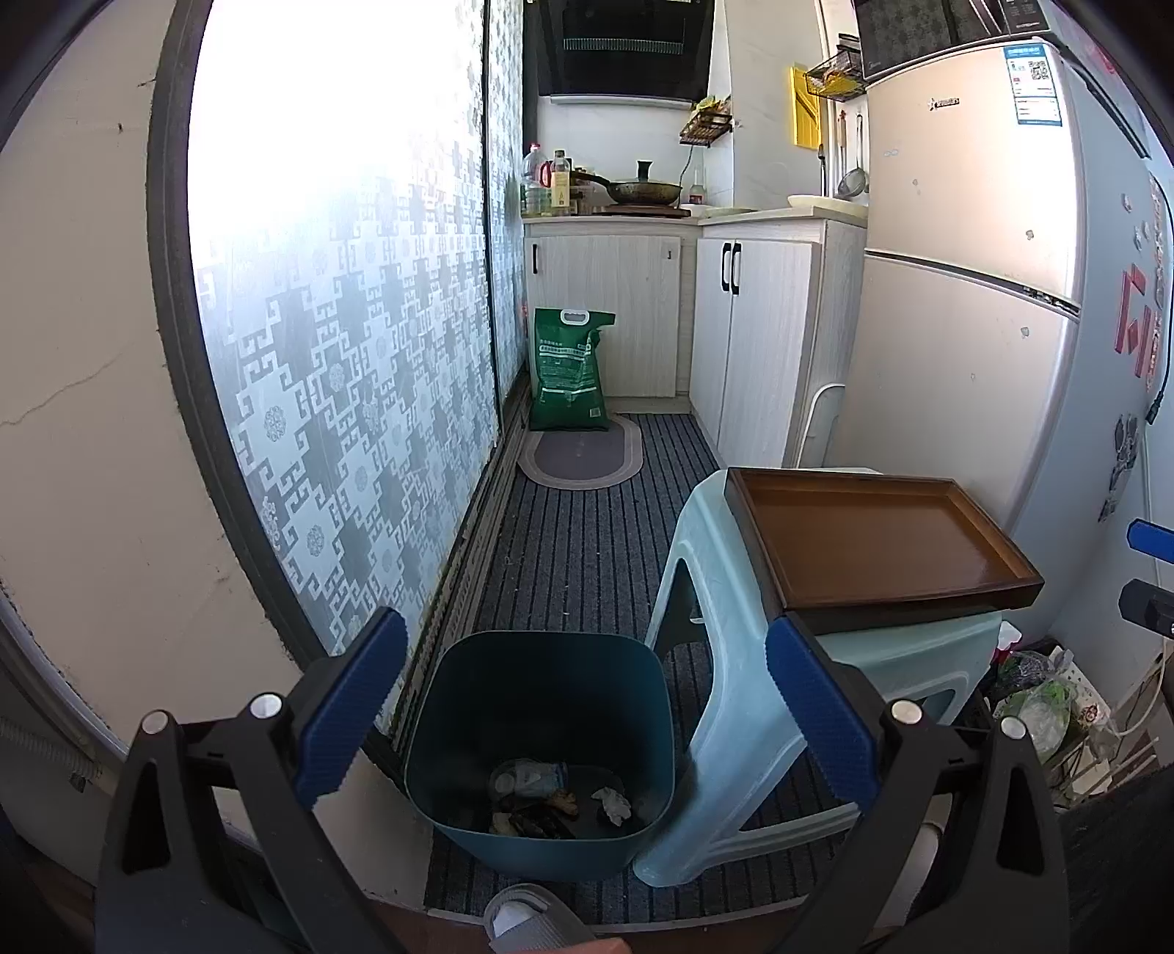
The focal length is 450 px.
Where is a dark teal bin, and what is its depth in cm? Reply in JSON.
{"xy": [580, 700], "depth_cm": 48.7}
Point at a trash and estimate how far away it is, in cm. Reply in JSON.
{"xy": [617, 809], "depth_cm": 46.7}
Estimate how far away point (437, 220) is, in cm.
62.8
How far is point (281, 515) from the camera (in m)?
0.307
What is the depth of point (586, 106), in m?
1.441
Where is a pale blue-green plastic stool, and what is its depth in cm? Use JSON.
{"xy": [748, 740], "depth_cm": 25.8}
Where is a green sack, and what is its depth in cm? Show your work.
Location: (569, 395)
Opposite edges: (568, 428), (575, 310)
Span in pixels = √((575 - 568)² + (428 - 310)²) = 118 px
Actual span ≈ 41.5 cm
Distance = focal length · actual span / span in pixels = 450 · 41.5 / 118 = 158.3 cm
